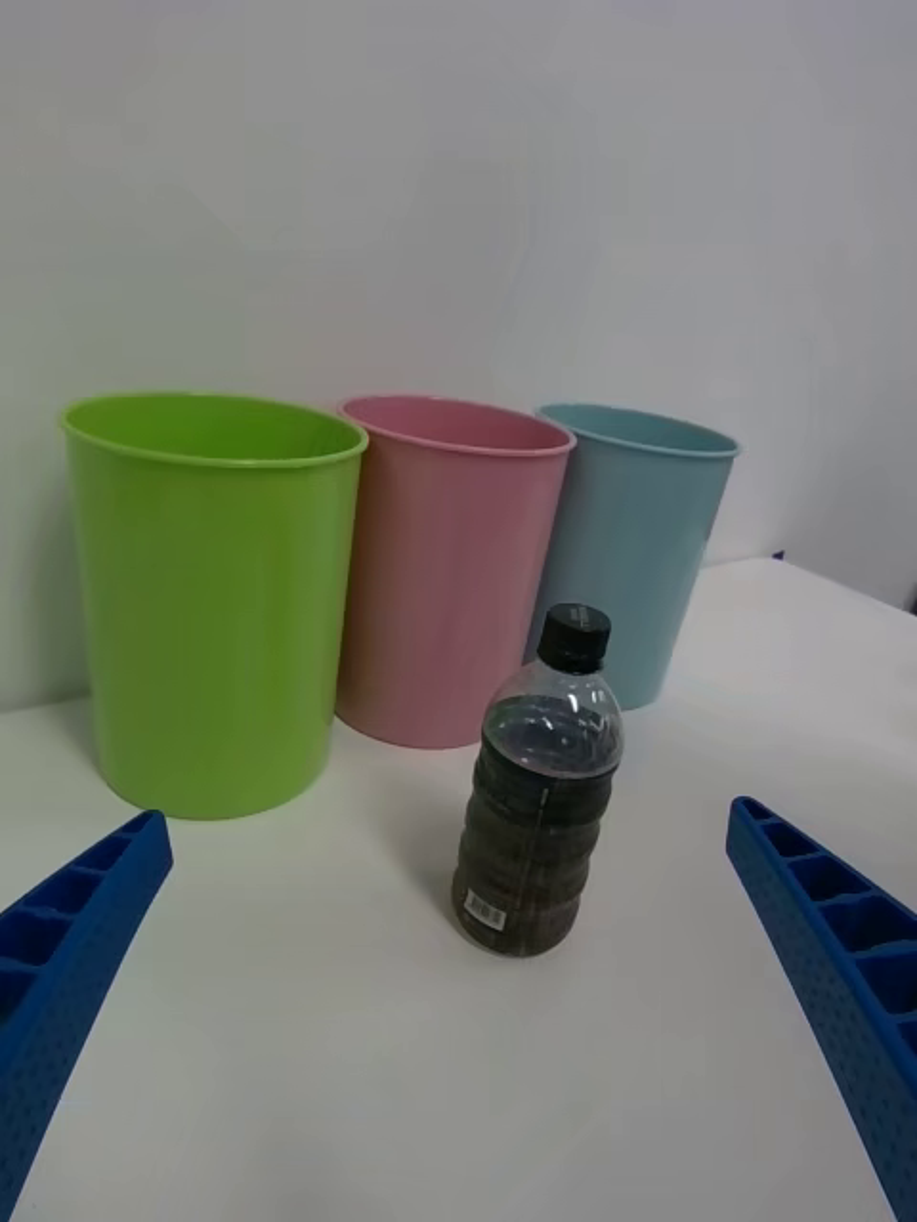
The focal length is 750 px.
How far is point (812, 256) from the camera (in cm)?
81.1
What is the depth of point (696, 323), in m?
0.751
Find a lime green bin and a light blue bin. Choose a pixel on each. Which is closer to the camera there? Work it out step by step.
Lime green bin: pixel (209, 594), depth ≈ 38.4 cm
Light blue bin: pixel (639, 543), depth ≈ 56.2 cm
Compare the depths: 38.4 < 56.2
Closer to the camera: lime green bin
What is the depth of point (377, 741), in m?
0.548
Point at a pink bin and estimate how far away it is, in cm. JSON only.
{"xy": [451, 562], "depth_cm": 48.1}
